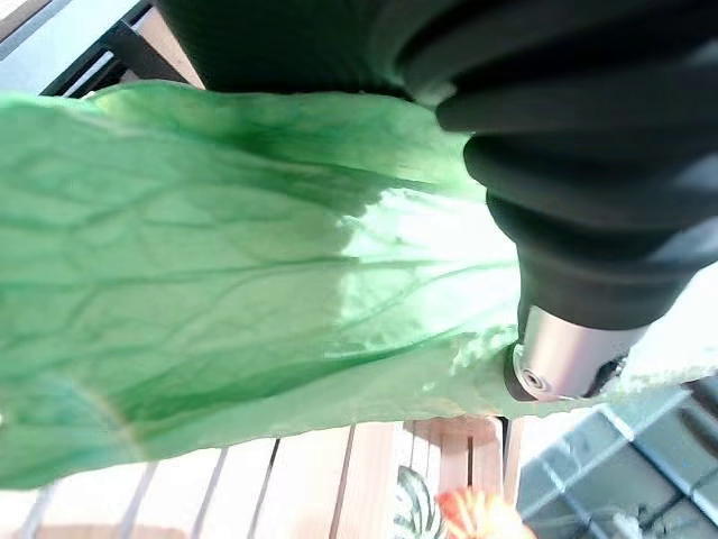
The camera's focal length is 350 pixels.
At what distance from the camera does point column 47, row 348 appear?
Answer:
Approx. 4.2 inches.
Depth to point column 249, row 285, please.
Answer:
Approx. 4.6 inches.
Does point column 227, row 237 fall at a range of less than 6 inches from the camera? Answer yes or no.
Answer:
Yes.
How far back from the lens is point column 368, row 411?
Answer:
Approx. 4.9 inches.
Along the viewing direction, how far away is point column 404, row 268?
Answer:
Approx. 5.1 inches.
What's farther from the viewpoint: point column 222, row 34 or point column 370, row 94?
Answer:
Point column 370, row 94.
